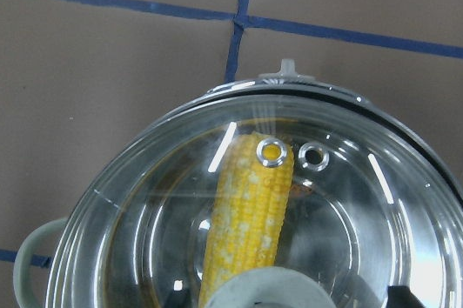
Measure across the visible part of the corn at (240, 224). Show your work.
Actual size ≈ 4.7 cm
Endpoints: (211, 219), (280, 233)
Size in the image = √((280 − 211)² + (233 − 219)²) = 70 px
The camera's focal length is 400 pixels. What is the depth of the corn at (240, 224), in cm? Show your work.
Distance from the camera = focal length × actual size ÷ size in the image = 400 × 4.7 ÷ 70 = 26.9 cm
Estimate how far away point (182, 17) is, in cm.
35.5
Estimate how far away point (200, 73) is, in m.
0.356
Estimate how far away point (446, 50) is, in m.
0.350
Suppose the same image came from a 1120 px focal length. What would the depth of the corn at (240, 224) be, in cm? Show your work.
Distance from the camera = focal length × actual size ÷ size in the image = 1120 × 4.7 ÷ 70 = 75.2 cm
